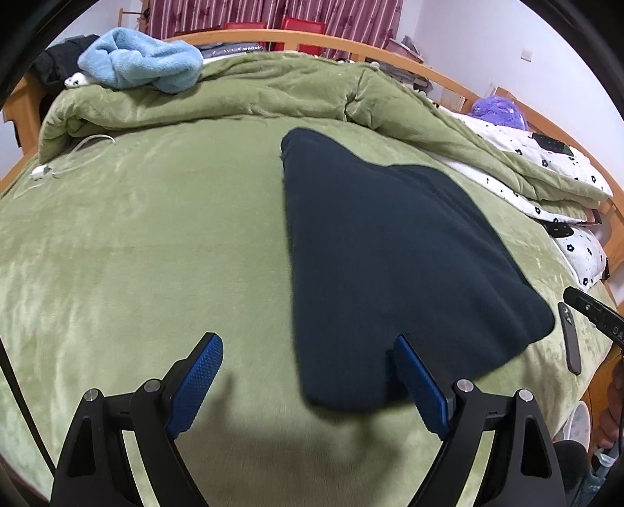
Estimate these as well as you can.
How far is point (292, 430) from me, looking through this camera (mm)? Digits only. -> 129
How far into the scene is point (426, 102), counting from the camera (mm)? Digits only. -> 547
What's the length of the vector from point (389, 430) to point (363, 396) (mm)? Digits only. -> 62
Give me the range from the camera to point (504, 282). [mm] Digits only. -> 171
